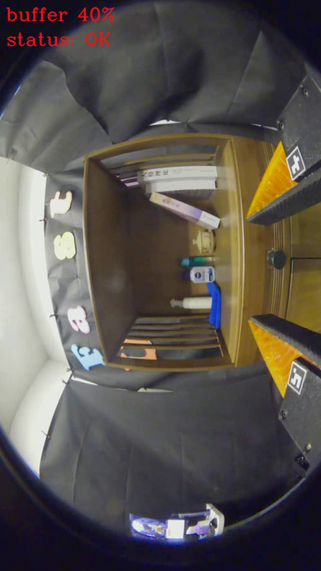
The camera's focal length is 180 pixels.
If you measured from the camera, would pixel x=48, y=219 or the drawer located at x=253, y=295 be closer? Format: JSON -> {"answer": "drawer located at x=253, y=295"}
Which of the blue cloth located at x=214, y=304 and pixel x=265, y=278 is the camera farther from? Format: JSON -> {"answer": "blue cloth located at x=214, y=304"}
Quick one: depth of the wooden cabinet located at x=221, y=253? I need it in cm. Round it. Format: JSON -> {"answer_cm": 50}
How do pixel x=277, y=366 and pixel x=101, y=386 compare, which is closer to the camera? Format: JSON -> {"answer": "pixel x=277, y=366"}
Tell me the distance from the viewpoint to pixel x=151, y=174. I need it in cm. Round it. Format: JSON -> {"answer_cm": 47}
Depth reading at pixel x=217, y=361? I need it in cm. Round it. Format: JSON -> {"answer_cm": 43}
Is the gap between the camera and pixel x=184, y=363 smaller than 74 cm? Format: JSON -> {"answer": true}
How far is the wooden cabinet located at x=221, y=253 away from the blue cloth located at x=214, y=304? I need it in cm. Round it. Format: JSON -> {"answer_cm": 17}
